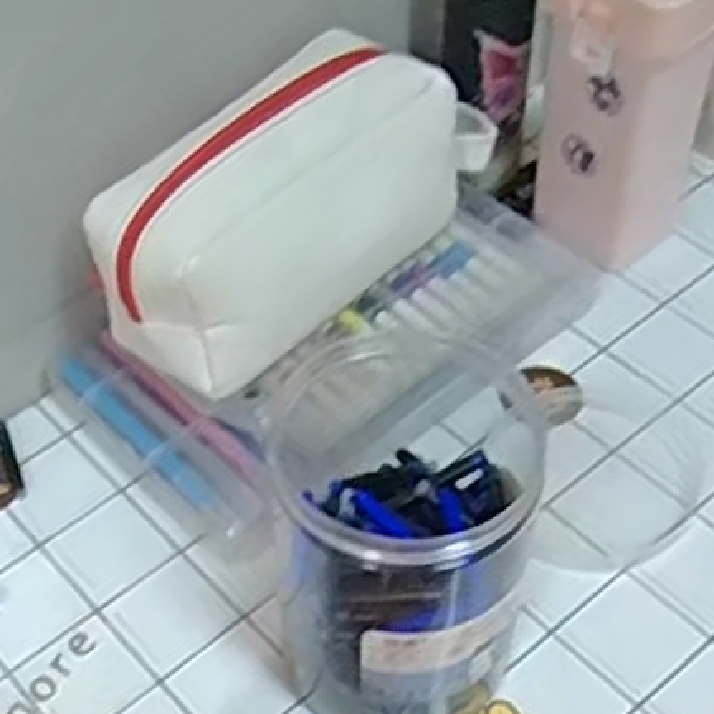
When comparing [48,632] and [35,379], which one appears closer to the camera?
[48,632]

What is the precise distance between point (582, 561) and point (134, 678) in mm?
214

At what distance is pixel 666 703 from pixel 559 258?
10.80 inches

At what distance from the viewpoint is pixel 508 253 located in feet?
2.084

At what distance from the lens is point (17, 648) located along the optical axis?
21.18 inches

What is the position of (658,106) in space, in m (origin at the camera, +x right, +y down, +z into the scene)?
(0.148, -0.122, 0.625)

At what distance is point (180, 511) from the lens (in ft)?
1.920

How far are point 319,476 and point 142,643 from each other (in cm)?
11.7

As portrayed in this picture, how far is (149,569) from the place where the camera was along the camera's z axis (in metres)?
0.566

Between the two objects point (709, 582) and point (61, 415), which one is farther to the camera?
point (61, 415)

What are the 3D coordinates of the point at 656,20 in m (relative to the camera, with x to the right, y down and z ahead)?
(0.134, -0.150, 0.574)

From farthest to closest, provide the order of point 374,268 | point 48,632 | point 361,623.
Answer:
point 374,268 → point 48,632 → point 361,623

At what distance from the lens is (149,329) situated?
55.1 centimetres

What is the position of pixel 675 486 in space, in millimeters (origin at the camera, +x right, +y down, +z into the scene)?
(155, 64, 599)

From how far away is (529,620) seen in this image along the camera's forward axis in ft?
1.790

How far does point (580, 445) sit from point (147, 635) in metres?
0.234

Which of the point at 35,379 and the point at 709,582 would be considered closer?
the point at 709,582

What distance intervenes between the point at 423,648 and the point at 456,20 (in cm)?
36.0

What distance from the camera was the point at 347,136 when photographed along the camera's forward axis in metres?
0.577

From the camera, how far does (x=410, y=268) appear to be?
0.634 m

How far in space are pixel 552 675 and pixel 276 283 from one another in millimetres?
213

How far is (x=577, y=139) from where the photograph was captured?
660mm

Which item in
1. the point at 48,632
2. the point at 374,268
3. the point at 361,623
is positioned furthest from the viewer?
the point at 374,268
